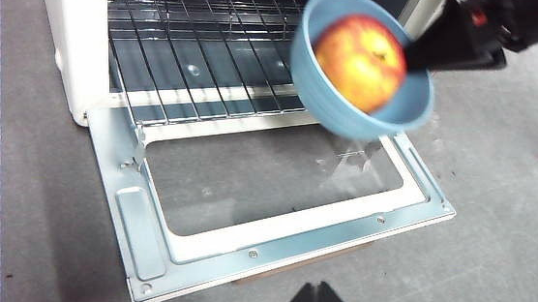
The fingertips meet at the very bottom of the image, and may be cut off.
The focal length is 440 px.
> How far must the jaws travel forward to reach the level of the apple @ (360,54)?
Roughly 0.250 m.
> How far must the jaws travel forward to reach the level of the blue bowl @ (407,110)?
Roughly 0.276 m.
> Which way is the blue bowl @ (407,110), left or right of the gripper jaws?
That's right.
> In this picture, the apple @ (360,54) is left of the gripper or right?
Looks like right.
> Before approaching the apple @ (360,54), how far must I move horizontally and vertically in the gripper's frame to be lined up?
It's 0.033 m right and 0.049 m up.
